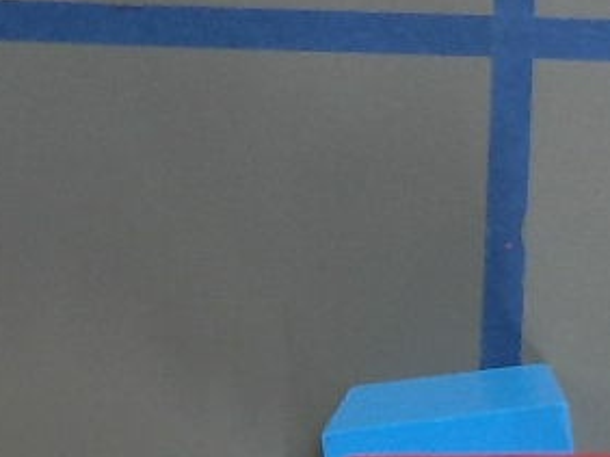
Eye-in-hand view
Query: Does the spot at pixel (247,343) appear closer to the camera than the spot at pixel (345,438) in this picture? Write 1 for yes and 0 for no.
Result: 0
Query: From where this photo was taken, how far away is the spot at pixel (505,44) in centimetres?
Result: The camera depth at the spot at pixel (505,44) is 23.7 cm.
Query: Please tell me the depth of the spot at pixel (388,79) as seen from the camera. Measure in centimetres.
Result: Along the camera's viewing axis, the spot at pixel (388,79) is 24.1 cm out.
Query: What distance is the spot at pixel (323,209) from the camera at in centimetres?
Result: The range from the camera to the spot at pixel (323,209) is 24.5 cm.
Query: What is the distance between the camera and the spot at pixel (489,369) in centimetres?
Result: The camera depth at the spot at pixel (489,369) is 24.0 cm.
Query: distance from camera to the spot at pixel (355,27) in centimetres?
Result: The range from the camera to the spot at pixel (355,27) is 24.2 cm.
